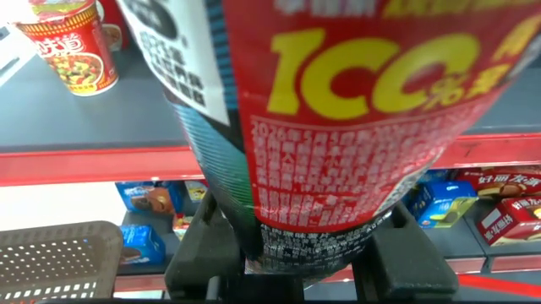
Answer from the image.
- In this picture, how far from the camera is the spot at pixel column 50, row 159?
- roughly 27.8 centimeters
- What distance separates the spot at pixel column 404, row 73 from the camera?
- roughly 3.2 centimeters
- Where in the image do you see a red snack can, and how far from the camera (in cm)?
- column 339, row 127, 3.7 centimeters
